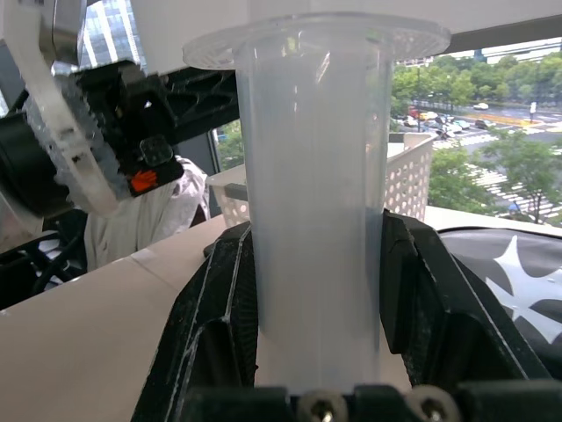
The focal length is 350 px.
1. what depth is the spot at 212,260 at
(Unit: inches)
about 2.9 inches
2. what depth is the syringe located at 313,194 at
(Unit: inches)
about 3.0 inches
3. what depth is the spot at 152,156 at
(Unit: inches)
about 5.7 inches
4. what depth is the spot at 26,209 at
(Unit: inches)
about 5.8 inches
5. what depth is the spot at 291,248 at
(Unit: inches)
about 3.1 inches
